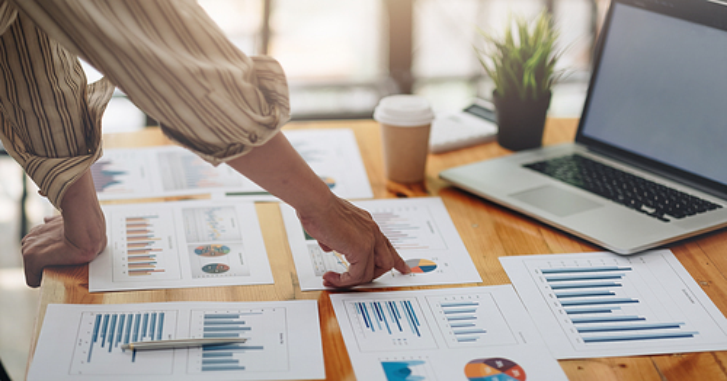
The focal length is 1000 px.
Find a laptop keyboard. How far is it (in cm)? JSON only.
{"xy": [623, 188], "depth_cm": 129.9}
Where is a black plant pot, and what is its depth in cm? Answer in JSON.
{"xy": [521, 121], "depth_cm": 144.7}
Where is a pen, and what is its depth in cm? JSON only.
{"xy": [179, 343], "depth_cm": 102.7}
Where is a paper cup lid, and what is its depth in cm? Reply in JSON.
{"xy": [403, 111], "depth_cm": 133.7}
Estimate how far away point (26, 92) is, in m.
1.15
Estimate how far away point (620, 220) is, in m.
1.24
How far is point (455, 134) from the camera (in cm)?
149.3
